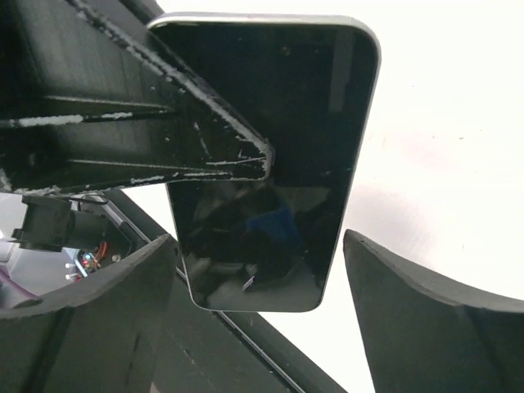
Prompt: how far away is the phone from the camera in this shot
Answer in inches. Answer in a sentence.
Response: That's 3.8 in.

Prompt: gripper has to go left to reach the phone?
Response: Nope

